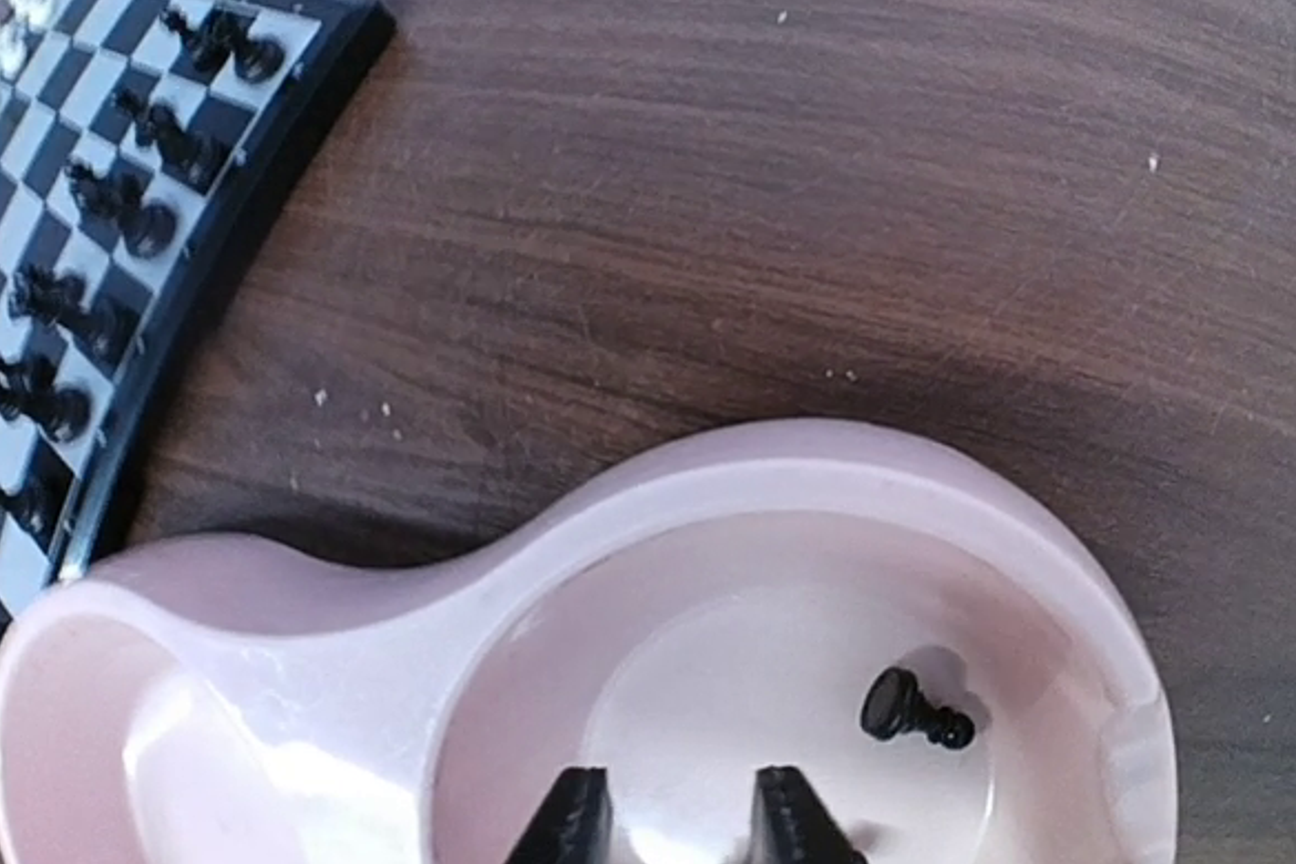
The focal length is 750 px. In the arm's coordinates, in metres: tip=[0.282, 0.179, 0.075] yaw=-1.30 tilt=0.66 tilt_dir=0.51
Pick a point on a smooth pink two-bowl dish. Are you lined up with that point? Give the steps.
Smooth pink two-bowl dish: at (247, 738)
Spot straight below the gripper: (734, 720)
Error right in the image ≈ -0.089 m
Error up in the image ≈ -0.002 m
Image right, in the arm's axes = (cos(yaw), sin(yaw)) = (cos(-1.30), sin(-1.30)) = (0.267, -0.964)
Image up, in the arm's axes = (-sin(yaw), cos(yaw)) = (0.964, 0.267)
Move = error right × image right + error up × image up = -0.089 × (0.267, -0.964) + (-0.002) × (0.964, 0.267) = (-0.026, 0.085) m
Goal = tip + move = (0.282, 0.179) + (-0.026, 0.085) = (0.256, 0.264) m
Length of the move = √((-0.026)² + 0.085²) = 0.089 m
Lined up (within 0.02 m)? 0.089 ≥ 0.02, so no
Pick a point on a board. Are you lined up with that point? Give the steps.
Board: at (105, 43)
Spot straight below the gripper: (734, 720)
Error right in the image ≈ -0.238 m
Error up in the image ≈ 0.229 m
Image right, in the arm's axes = (cos(yaw), sin(yaw)) = (cos(-1.30), sin(-1.30)) = (0.267, -0.964)
Image up, in the arm's axes = (-sin(yaw), cos(yaw)) = (0.964, 0.267)
Move = error right × image right + error up × image up = -0.238 × (0.267, -0.964) + 0.229 × (0.964, 0.267) = (0.157, 0.291) m
Goal = tip + move = (0.282, 0.179) + (0.157, 0.291) = (0.439, 0.470) m
Length of the move = √(0.157² + 0.291²) = 0.331 m
Lined up (within 0.02 m)? 0.331 ≥ 0.02, so no
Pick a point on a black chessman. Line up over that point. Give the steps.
Black chessman: at (896, 707)
Spot straight below the gripper: (734, 720)
Error right in the image ≈ 0.034 m
Error up in the image ≈ 0.003 m
Image right, in the arm's axes = (cos(yaw), sin(yaw)) = (cos(-1.30), sin(-1.30)) = (0.267, -0.964)
Image up, in the arm's axes = (-sin(yaw), cos(yaw)) = (0.964, 0.267)
Move = error right × image right + error up × image up = 0.034 × (0.267, -0.964) + 0.003 × (0.964, 0.267) = (0.012, -0.032) m
Goal = tip + move = (0.282, 0.179) + (0.012, -0.032) = (0.294, 0.147) m
Length of the move = √(0.012² + (-0.032)²) = 0.034 m
Lined up to begin with (within 0.02 m)? 0.034 ≥ 0.02, so no
